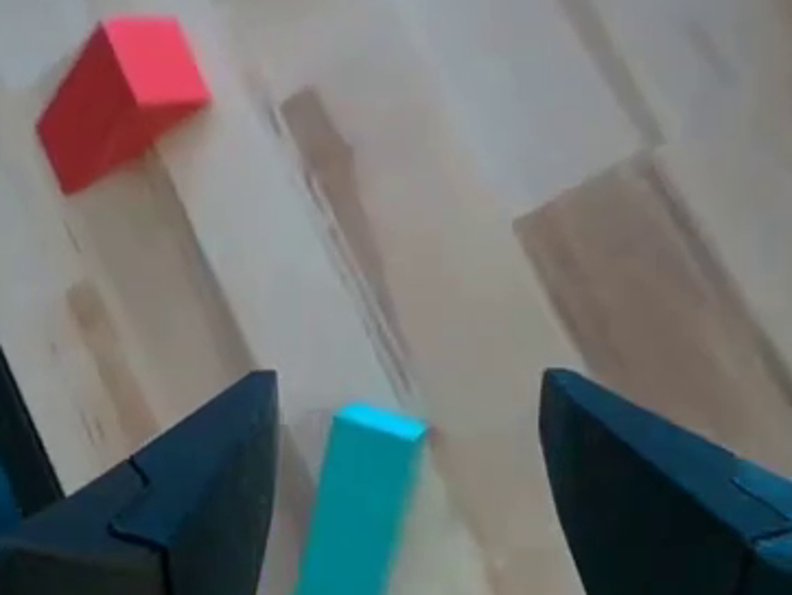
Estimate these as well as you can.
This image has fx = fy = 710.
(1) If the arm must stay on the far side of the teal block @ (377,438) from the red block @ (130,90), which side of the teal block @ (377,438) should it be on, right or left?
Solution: Right
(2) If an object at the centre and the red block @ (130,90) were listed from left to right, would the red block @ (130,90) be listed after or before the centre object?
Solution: Before
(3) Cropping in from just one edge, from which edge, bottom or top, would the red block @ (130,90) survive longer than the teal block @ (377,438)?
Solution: Bottom
